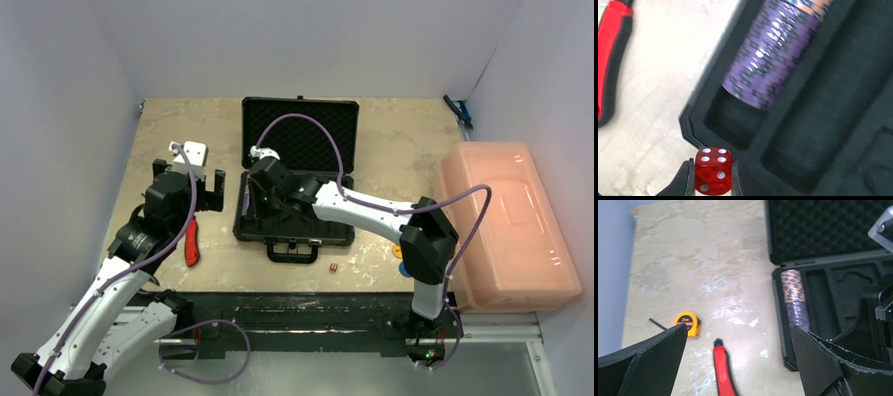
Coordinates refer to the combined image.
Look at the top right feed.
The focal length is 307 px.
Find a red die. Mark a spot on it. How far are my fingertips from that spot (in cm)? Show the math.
Where the fingertips would meet: at (714, 164), depth: about 14.6 cm
Red die: at (713, 171), depth: about 13.3 cm
Ahead = object depth - fingertip depth = 13.3 - 14.6 = -1.3 cm
Right of the fingertips: about 0.0 cm
Down from the fingertips: about 0.0 cm
Total distance = sqrt(ahead^2 + right^2 + down^2) = sqrt((-1.3)^2 + 0.0^2 + 0.0^2) = 1.3 cm
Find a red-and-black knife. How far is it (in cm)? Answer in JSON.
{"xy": [602, 68], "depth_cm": 31.0}
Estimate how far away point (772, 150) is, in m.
0.231
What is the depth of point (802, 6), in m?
0.185
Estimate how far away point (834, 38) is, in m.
0.212
